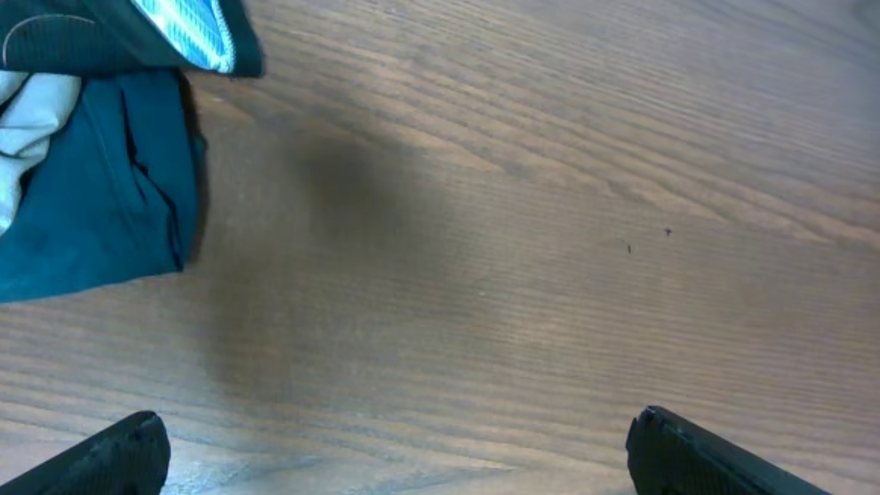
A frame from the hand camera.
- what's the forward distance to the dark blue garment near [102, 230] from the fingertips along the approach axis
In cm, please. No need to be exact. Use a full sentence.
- Measured along the approach axis, the fingertips are short of the dark blue garment near [102, 230] by 13 centimetres.
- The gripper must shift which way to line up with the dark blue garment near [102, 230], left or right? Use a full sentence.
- Relative to the gripper, the dark blue garment near [102, 230] is on the left.
